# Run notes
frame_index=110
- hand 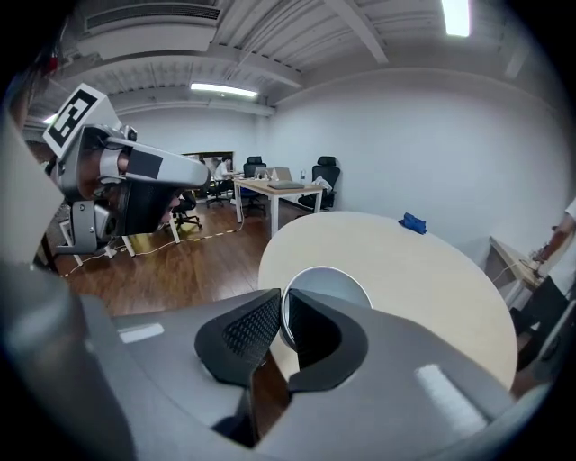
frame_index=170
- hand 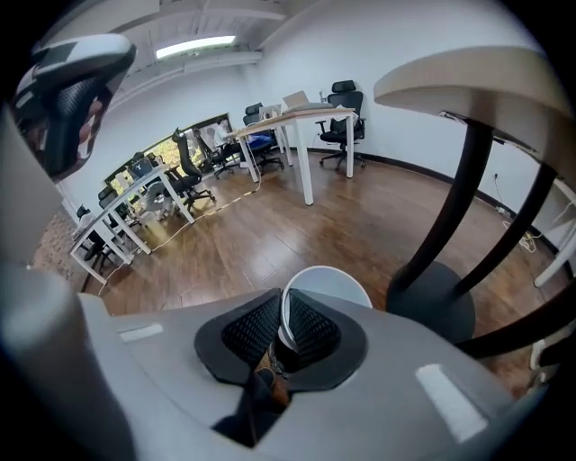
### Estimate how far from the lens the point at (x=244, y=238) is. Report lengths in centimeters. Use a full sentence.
The distance between the lens and the point at (x=244, y=238) is 89 centimetres.

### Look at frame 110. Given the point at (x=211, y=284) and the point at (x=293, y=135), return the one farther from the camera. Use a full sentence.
Between the point at (x=293, y=135) and the point at (x=211, y=284), the one that lies farther from the camera is the point at (x=293, y=135).

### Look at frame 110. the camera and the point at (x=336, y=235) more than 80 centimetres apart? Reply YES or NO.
NO

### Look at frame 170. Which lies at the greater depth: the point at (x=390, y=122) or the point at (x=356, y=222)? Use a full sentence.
Looking at the point at (x=390, y=122) and the point at (x=356, y=222), the one further back is the point at (x=390, y=122).

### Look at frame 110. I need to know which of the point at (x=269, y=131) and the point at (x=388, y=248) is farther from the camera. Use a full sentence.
Comparing how far the point at (x=269, y=131) and the point at (x=388, y=248) are from the camera, the farther is the point at (x=269, y=131).

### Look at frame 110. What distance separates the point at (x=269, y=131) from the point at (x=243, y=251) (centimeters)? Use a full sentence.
As the crow flies, the point at (x=269, y=131) to the point at (x=243, y=251) is 270 centimetres.

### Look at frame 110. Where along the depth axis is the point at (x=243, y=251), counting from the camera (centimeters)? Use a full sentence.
Measured from the camera, the point at (x=243, y=251) is 132 centimetres away.

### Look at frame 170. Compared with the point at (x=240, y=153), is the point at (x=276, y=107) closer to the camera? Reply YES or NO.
YES

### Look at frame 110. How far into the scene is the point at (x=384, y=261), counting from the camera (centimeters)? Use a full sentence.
The camera is separated from the point at (x=384, y=261) by 31 centimetres.

